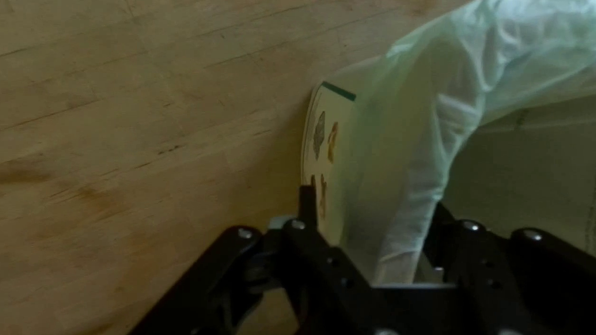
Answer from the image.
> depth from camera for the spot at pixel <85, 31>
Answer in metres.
0.251 m
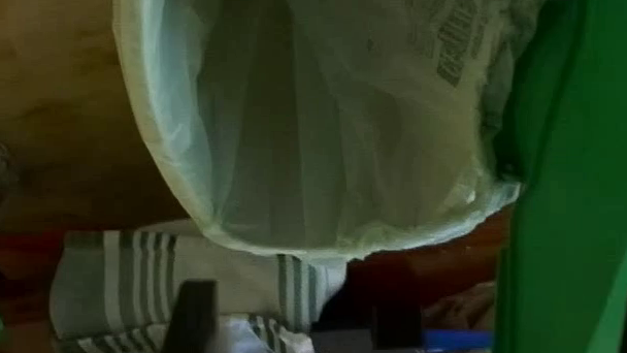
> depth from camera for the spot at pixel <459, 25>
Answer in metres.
0.388 m
